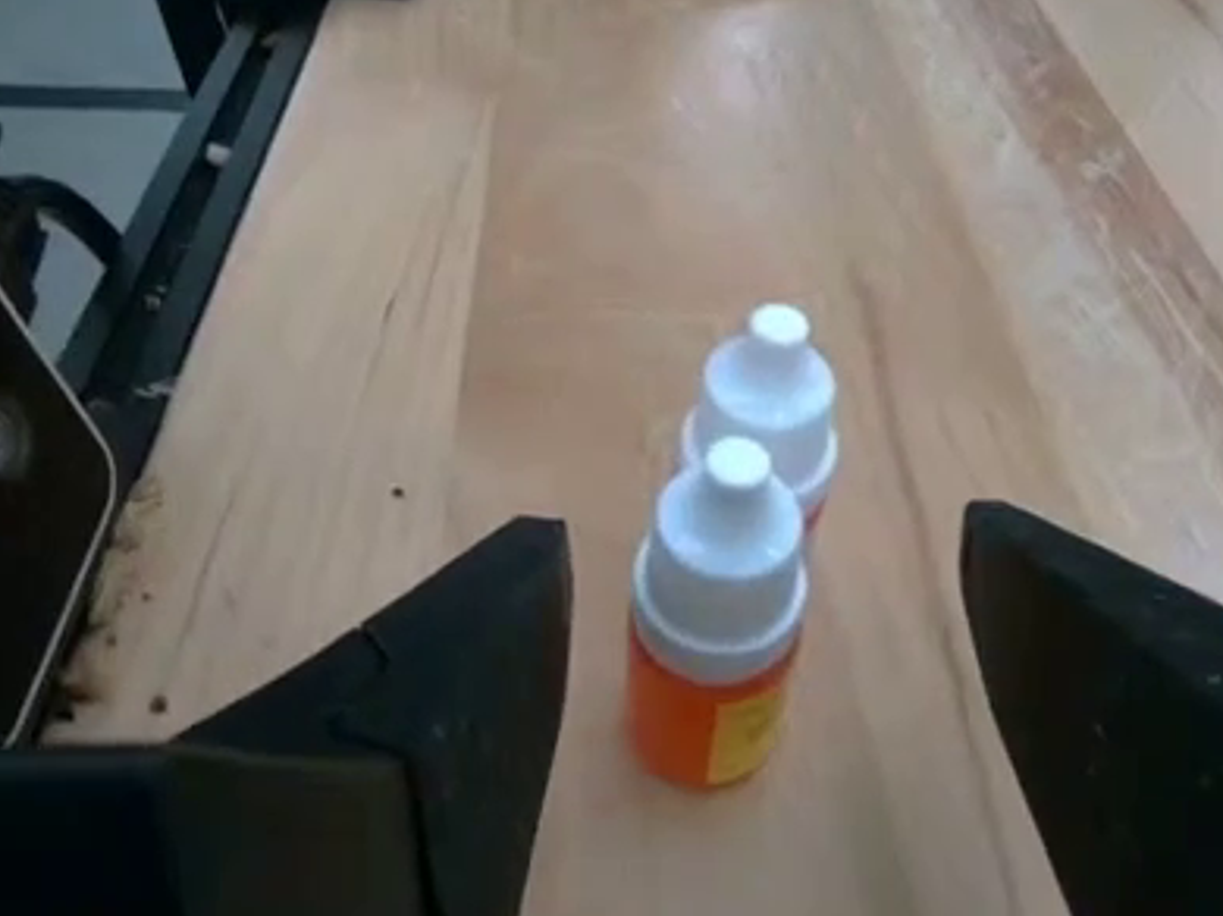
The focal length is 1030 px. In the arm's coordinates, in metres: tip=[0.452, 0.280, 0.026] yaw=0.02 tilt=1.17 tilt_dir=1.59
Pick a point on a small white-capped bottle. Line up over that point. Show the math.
Small white-capped bottle: pixel (769, 378)
Where the gripper would land: (773, 540)
Error right in the image: about -0.001 m
Error up in the image: about 0.010 m
Image right, in the arm's axes = (cos(yaw), sin(yaw)) = (cos(0.02), sin(0.02)) = (1.000, 0.020)
Image up, in the arm's axes = (-sin(yaw), cos(yaw)) = (-0.020, 1.000)
Move = error right * image right + error up * image up = -0.001 * (1.000, 0.020) + 0.010 * (-0.020, 1.000) = (-0.001, 0.010) m
Target = tip + move = (0.452, 0.280) + (-0.001, 0.010) = (0.451, 0.290) m
Distance to move = sqrt((-0.001)^2 + 0.010^2) = 0.010 m
Lined up before the move (within 0.02 m)? 0.010 < 0.02, so yes
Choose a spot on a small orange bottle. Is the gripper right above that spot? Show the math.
Small orange bottle: pixel (719, 575)
Where the gripper would land: (773, 540)
Error right in the image: about -0.007 m
Error up in the image: about -0.012 m
Image right, in the arm's axes = (cos(yaw), sin(yaw)) = (cos(0.02), sin(0.02)) = (1.000, 0.020)
Image up, in the arm's axes = (-sin(yaw), cos(yaw)) = (-0.020, 1.000)
Move = error right * image right + error up * image up = -0.007 * (1.000, 0.020) + (-0.012) * (-0.020, 1.000) = (-0.007, -0.012) m
Target = tip + move = (0.452, 0.280) + (-0.007, -0.012) = (0.445, 0.268) m
Distance to move = sqrt((-0.007)^2 + (-0.012)^2) = 0.014 m
Lined up (within 0.02 m)? 0.014 < 0.02, so yes
